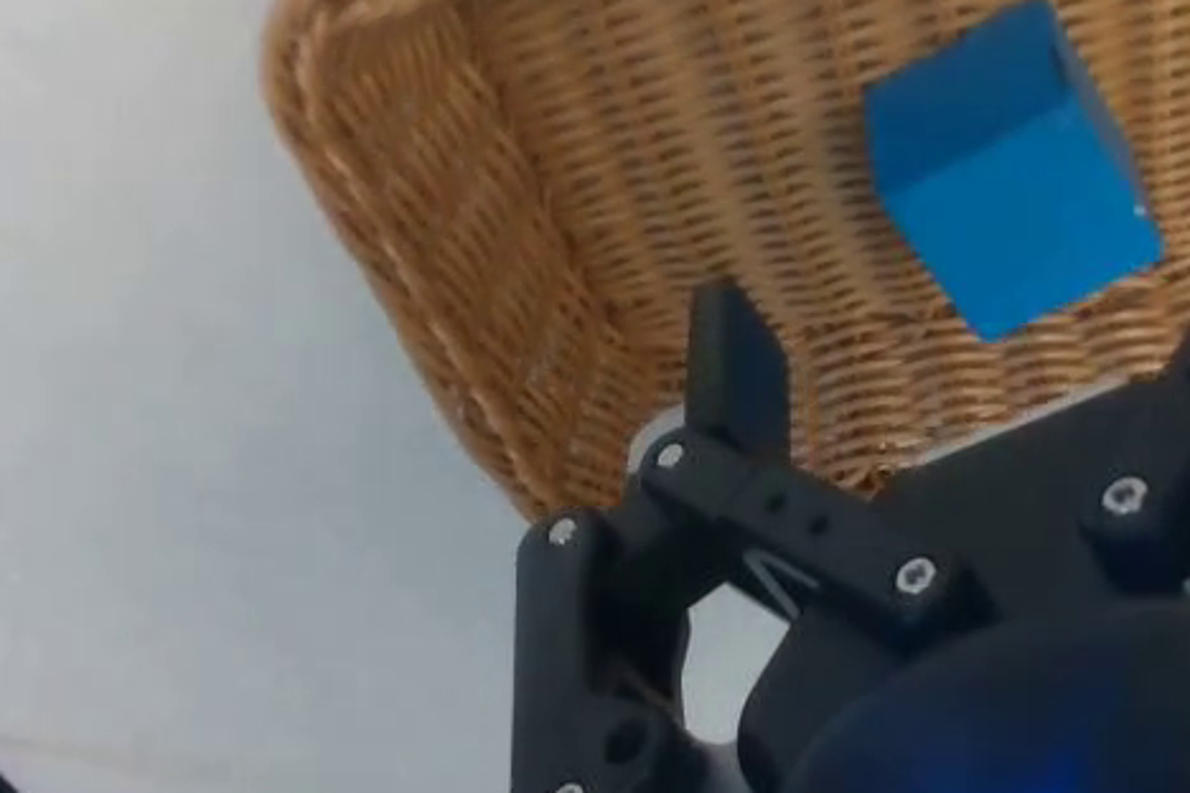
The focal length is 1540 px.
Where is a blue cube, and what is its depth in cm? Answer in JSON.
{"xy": [1010, 163], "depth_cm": 34.4}
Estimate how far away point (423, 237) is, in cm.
36.5
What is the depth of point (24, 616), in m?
0.537
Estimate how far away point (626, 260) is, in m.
0.421
